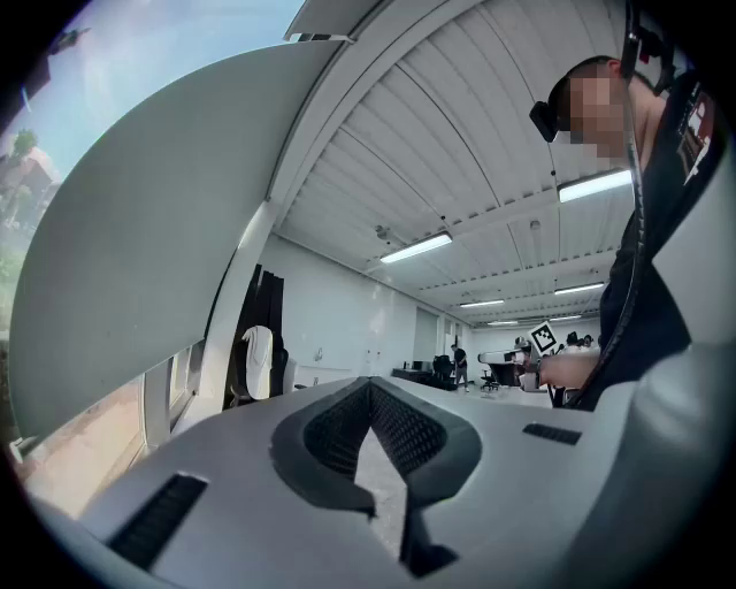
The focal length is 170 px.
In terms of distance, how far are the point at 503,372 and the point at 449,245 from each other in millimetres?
2757

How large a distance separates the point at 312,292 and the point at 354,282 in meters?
1.017

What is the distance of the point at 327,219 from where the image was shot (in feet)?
8.466

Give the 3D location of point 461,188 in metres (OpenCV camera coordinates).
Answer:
(1.054, -1.186, 1.657)

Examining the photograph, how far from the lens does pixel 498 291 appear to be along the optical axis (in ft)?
12.827

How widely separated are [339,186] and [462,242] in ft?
6.662

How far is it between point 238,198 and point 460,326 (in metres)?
6.024

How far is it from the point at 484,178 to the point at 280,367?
2842 millimetres

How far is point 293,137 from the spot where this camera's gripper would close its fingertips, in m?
1.771

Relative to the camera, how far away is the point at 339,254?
11.318 feet

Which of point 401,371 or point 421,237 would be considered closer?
point 421,237

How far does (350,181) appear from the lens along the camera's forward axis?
185.1cm

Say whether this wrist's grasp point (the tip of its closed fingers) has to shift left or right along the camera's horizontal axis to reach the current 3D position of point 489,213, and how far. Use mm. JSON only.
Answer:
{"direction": "right", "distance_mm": 1522}

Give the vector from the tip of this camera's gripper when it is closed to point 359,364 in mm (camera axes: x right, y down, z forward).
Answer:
(-198, 1463, 3432)

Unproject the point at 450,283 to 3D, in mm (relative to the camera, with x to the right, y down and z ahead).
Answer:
(2046, -234, 4114)

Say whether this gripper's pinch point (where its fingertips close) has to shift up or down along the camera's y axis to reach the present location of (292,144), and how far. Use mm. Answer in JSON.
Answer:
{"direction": "up", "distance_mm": 1330}

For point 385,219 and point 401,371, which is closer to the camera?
point 385,219

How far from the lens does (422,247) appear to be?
226.6 cm

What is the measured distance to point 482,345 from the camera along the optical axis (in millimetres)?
4966

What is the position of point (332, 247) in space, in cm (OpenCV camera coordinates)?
(-70.4, -89.8, 336.9)

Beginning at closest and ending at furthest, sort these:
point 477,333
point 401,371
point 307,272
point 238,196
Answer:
point 238,196 → point 307,272 → point 401,371 → point 477,333

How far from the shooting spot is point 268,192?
168.4cm

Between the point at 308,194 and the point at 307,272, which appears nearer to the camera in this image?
the point at 308,194

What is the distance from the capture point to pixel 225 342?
137.7cm

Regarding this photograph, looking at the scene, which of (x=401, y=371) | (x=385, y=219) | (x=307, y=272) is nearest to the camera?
(x=385, y=219)

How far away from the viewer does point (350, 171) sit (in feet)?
5.673

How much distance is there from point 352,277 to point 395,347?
6.789 ft
